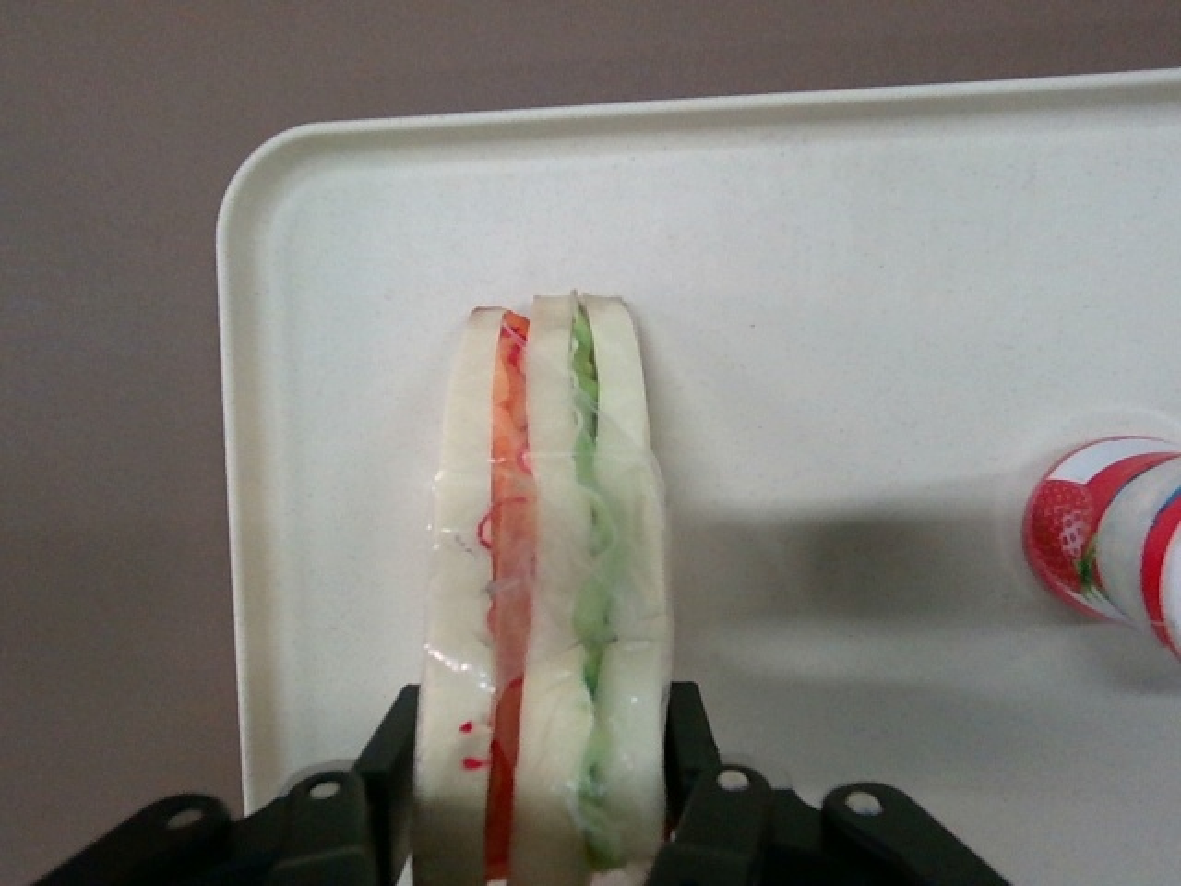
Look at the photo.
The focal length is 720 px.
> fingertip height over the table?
5.5 cm.
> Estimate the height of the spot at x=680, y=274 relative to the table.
0.0 cm.
